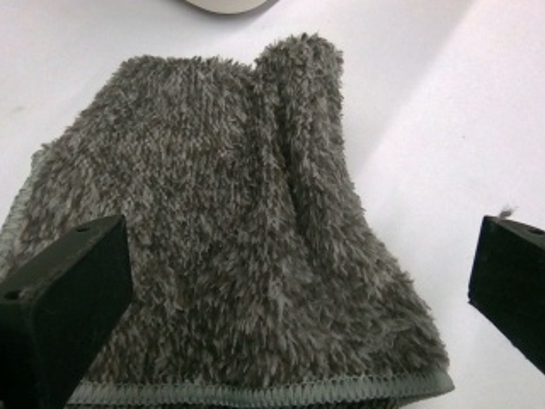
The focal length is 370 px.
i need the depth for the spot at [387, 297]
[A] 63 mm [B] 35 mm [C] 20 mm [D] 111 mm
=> D
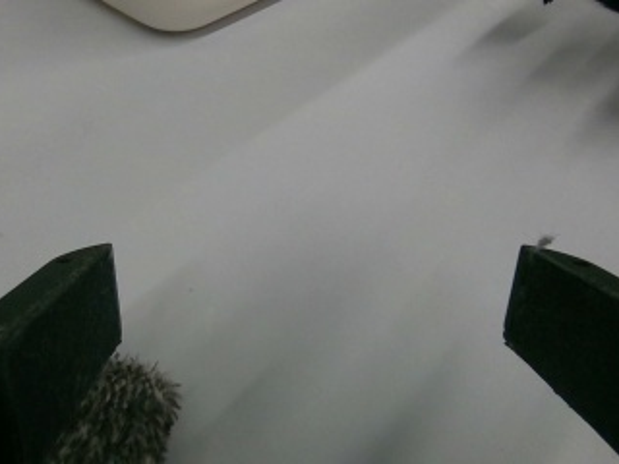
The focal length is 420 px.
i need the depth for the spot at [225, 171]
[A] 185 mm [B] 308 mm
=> A
